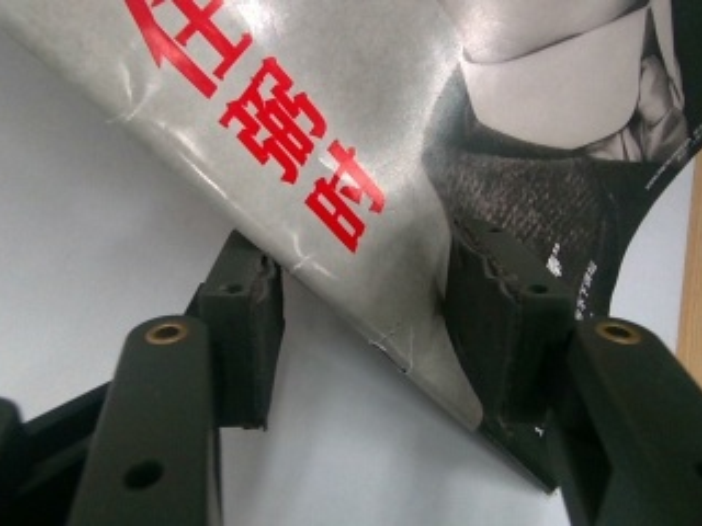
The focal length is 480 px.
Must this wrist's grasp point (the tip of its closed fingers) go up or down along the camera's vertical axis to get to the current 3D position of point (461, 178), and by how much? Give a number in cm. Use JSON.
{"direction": "up", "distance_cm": 2.0}

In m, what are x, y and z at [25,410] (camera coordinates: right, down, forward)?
(-0.073, 0.033, 0.103)

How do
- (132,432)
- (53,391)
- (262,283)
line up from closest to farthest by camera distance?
(132,432) < (262,283) < (53,391)

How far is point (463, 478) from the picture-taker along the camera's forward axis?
0.129 meters

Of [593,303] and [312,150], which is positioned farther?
[593,303]

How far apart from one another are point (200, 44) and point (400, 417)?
0.101m

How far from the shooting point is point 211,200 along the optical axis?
6.9cm

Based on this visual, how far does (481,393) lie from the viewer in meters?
0.074

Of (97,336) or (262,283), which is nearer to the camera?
(262,283)

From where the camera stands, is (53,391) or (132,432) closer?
(132,432)

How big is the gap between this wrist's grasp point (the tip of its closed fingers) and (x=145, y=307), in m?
0.059

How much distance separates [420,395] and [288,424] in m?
0.037

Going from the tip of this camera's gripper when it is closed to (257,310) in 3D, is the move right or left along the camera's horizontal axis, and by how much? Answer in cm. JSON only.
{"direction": "left", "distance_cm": 1.9}

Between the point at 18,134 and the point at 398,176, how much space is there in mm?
101

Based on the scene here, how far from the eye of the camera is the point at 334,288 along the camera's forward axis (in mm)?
80

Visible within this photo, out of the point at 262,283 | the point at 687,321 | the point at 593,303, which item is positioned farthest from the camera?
the point at 687,321

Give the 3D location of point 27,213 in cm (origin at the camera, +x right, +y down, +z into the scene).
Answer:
(-8.1, -1.2, 11.5)

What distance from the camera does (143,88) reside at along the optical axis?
6.2cm

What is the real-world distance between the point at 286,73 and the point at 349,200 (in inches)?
0.91

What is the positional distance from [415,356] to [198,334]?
46 mm

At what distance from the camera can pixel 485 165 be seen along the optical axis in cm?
10.6

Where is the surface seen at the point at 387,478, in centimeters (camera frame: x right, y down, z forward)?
(0.9, 5.6, 12.3)

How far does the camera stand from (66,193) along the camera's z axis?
119 mm

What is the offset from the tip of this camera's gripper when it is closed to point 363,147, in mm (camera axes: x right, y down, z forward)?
(-4, -23, -27)

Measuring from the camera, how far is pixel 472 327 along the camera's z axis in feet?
0.261

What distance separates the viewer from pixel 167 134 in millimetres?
64

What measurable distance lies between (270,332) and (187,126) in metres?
0.034
